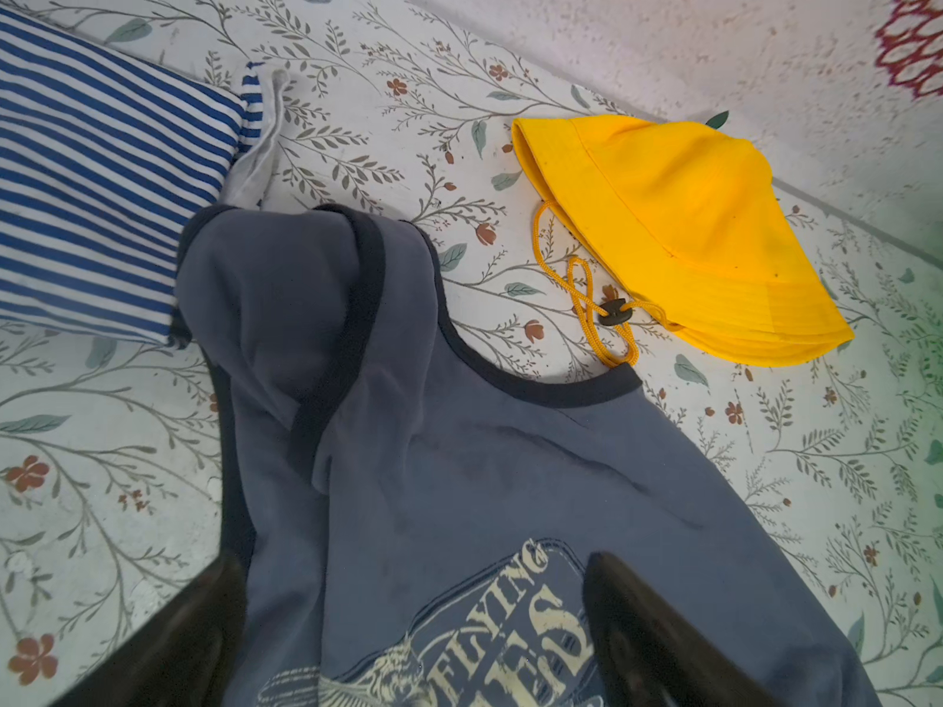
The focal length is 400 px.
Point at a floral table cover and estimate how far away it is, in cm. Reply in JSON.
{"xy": [53, 509], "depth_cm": 18.8}
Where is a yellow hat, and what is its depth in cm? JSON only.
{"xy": [662, 195], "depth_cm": 29.9}
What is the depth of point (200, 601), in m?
0.07
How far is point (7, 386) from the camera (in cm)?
19.6
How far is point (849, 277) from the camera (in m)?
0.36
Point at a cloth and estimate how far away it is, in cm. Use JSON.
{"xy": [61, 151], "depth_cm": 19.5}
